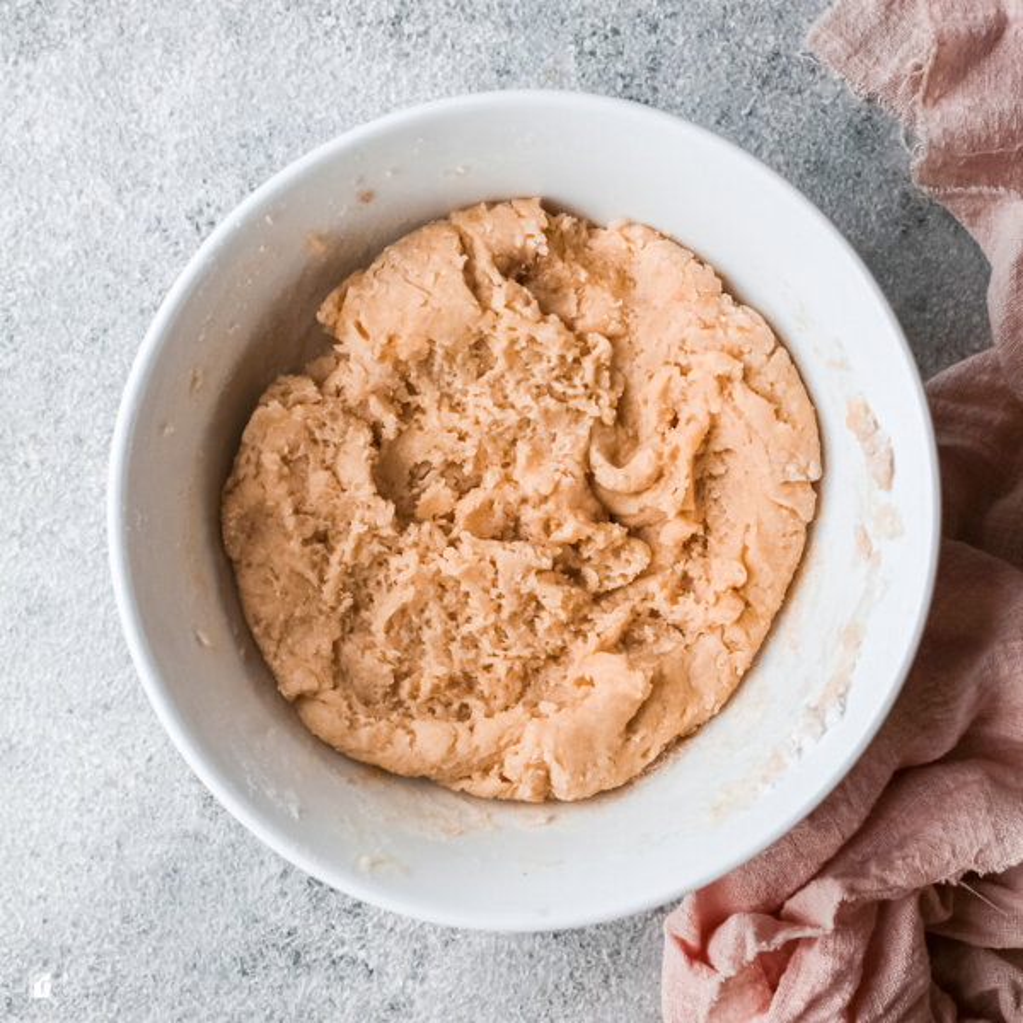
What's the camera's distance to the bowl rim? [centimetres]
Approximately 42.0 centimetres.
Find the distance between the dough in bowl located at (520,507) and the camera. [centimetres]
Approximately 46.2 centimetres.
How far away from the viewer does the white ceramic bowl located at (280,331) sit? [centimetres]
Approximately 46.5 centimetres.
what's the real distance the dough in bowl located at (520,507) to the bowl rim located at (120,519)
[centimetres]
Approximately 12.0 centimetres.
What's the distance to the spot at (827,89) from the camera position? [centimetres]
Approximately 49.3 centimetres.
Checking: how far is the spot at (1017,790) from my camera right now? [centimetres]
Approximately 48.3 centimetres.
